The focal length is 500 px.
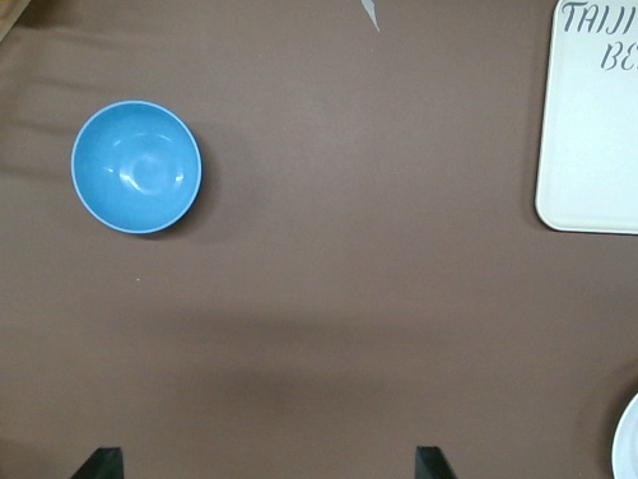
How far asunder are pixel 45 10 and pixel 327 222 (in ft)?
1.272

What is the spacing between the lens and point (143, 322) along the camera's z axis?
0.564 m

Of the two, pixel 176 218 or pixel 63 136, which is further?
pixel 63 136

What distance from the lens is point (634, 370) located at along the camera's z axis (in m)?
0.583

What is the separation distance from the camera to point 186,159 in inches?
20.98

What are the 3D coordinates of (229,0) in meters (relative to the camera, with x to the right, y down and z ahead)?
(-0.098, -0.260, 0.549)

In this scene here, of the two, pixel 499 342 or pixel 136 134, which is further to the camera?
pixel 499 342

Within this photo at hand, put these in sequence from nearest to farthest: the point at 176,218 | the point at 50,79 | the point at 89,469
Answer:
the point at 89,469 → the point at 176,218 → the point at 50,79

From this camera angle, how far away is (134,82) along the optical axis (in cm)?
55.0

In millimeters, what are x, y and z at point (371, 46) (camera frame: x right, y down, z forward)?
(57, -211, 556)

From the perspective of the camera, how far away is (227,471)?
0.575 m

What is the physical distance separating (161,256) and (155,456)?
0.797 feet

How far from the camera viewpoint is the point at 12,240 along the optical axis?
55.4 cm

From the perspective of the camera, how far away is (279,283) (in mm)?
566

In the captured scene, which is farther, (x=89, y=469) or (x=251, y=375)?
(x=251, y=375)

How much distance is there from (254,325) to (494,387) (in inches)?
11.56

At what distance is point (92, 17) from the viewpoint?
545 mm

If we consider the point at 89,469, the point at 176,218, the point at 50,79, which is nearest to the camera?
the point at 89,469

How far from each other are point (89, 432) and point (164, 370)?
122 mm

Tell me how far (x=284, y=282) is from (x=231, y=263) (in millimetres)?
65

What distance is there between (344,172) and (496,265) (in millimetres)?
204

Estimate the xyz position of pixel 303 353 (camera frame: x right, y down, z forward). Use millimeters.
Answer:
(-18, 134, 570)

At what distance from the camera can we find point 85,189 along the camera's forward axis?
1.683 ft
